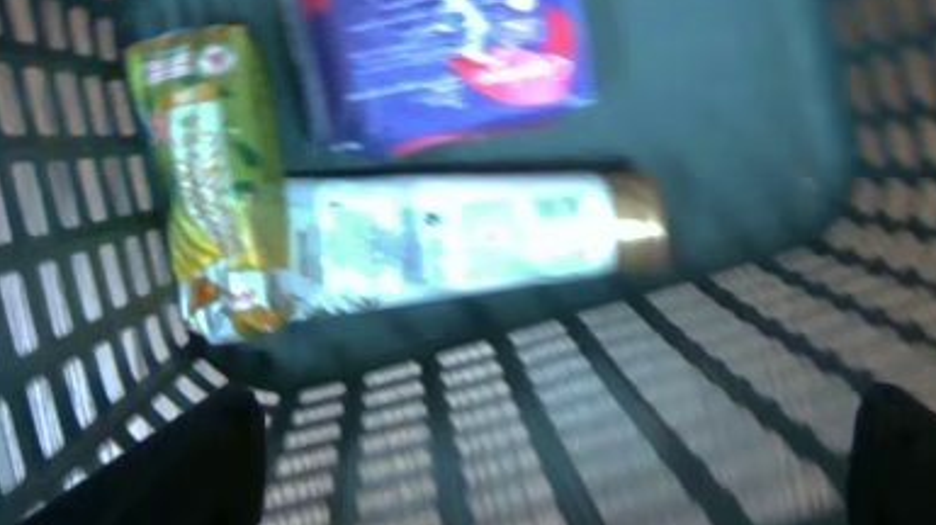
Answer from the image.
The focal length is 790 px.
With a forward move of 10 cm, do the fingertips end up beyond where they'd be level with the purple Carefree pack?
Nope
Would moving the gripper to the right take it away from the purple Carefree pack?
Yep
